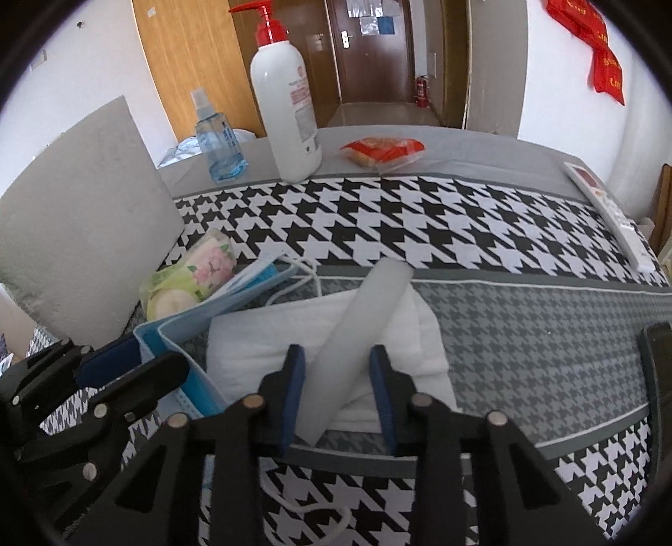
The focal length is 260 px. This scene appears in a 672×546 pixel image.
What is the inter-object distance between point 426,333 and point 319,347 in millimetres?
57

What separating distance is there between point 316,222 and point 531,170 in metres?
0.276

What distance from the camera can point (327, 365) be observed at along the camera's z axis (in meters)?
0.118

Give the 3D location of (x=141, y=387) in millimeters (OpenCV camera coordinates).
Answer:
(-81, 42, 78)

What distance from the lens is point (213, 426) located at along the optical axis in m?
0.066

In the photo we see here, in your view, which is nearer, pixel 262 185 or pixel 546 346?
pixel 546 346

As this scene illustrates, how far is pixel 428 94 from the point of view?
2453 mm

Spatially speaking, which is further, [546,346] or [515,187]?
[515,187]

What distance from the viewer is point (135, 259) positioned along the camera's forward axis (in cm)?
17.1

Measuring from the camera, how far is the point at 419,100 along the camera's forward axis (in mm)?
2548

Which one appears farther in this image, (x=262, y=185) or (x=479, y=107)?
(x=479, y=107)

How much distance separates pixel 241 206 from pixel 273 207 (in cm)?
3.8

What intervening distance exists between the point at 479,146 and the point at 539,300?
243 mm

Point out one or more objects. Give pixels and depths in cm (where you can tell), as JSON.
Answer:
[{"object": "folded white cloth", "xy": [261, 348], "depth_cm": 13.0}, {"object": "pale foam strip", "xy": [370, 303], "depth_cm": 13.4}, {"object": "black phone", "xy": [660, 370]}, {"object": "remote", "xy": [608, 209]}]

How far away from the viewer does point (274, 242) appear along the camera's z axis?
19.6cm

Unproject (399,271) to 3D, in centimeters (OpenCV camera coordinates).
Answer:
(3.6, -0.8, 14.3)

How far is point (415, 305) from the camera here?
0.139 meters

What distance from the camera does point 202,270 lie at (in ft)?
0.499
